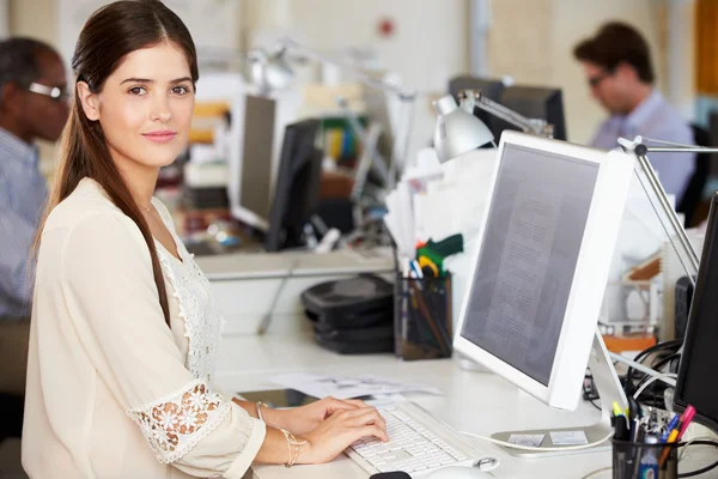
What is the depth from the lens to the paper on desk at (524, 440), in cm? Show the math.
Edge pixels: (507, 441), (543, 440)
True size parallel to the image plane ~ 5.1 cm
Size in the image = sqrt((543 - 507)**2 + (441 - 440)**2) = 36 px
Focal length ~ 1600 px
Distance = focal length * true size / size in the image = 1600 * 5.1 / 36 = 226.7 cm
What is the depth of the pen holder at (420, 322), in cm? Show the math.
Edge pixels: (424, 277), (424, 359)
True size parallel to the image plane ~ 14.4 cm
Size in the image = 359 - 277 = 82 px
Distance = focal length * true size / size in the image = 1600 * 14.4 / 82 = 281.0 cm
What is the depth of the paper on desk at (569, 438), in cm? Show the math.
Edge pixels: (550, 438), (586, 437)
True size parallel to the image plane ~ 5.2 cm
Size in the image = sqrt((586 - 550)**2 + (438 - 437)**2) = 36 px
Distance = focal length * true size / size in the image = 1600 * 5.2 / 36 = 231.1 cm
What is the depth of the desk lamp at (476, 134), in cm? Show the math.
Edge pixels: (436, 153), (551, 125)
True size parallel to the image plane ~ 19.4 cm
Size in the image = sqrt((551 - 436)**2 + (153 - 125)**2) = 118 px
Distance = focal length * true size / size in the image = 1600 * 19.4 / 118 = 263.1 cm
